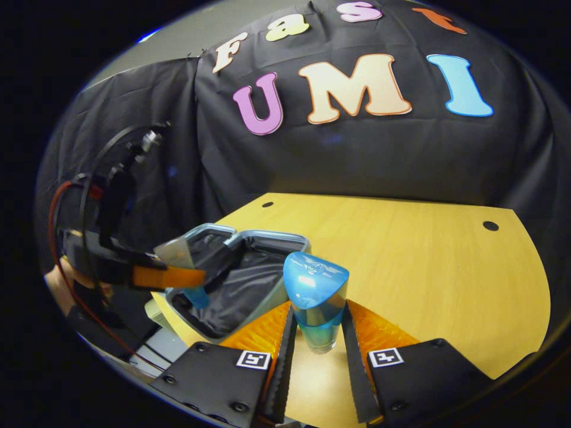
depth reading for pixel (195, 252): 0.576 m.
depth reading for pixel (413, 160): 0.525 m.
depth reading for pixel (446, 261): 0.317 m.
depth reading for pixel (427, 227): 0.440 m.
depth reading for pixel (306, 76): 0.556 m.
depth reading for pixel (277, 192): 0.958 m.
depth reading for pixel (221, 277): 0.452 m.
